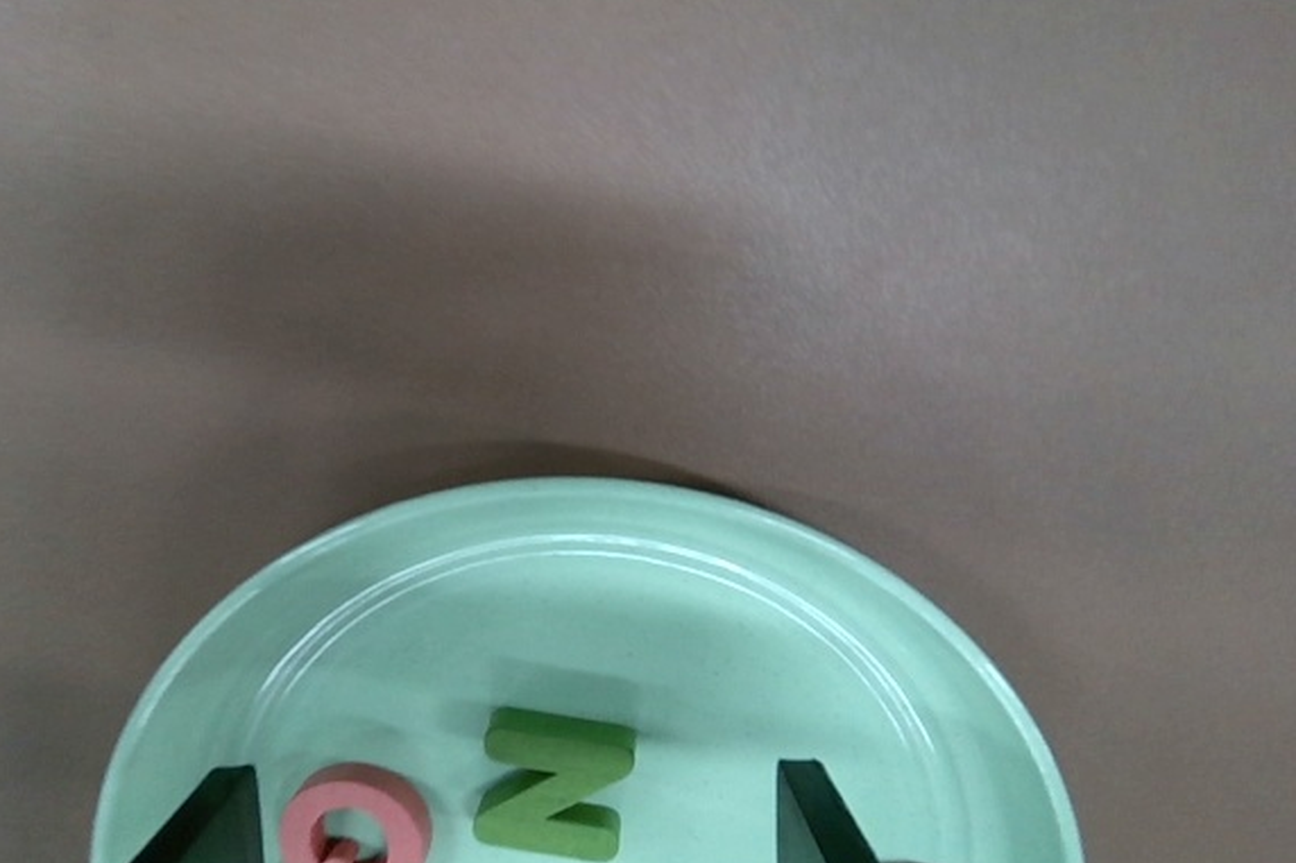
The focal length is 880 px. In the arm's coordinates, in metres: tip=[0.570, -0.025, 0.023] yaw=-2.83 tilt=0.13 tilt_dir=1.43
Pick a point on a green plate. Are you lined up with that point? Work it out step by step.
Green plate: pixel (685, 614)
Where the gripper would land: (528, 725)
Error right in the image ≈ 0.033 m
Error up in the image ≈ 0.023 m
Image right, in the arm's axes = (cos(yaw), sin(yaw)) = (cos(-2.83), sin(-2.83)) = (-0.952, -0.307)
Image up, in the arm's axes = (-sin(yaw), cos(yaw)) = (0.307, -0.952)
Move = error right × image right + error up × image up = 0.033 × (-0.952, -0.307) + 0.023 × (0.307, -0.952) = (-0.024, -0.032) m
New position = tip + move = (0.570, -0.025) + (-0.024, -0.032) = (0.546, -0.057) m
Length of the move = √((-0.024)² + (-0.032)²) = 0.040 m
Lined up (within 0.02 m)? 0.040 ≥ 0.02, so no
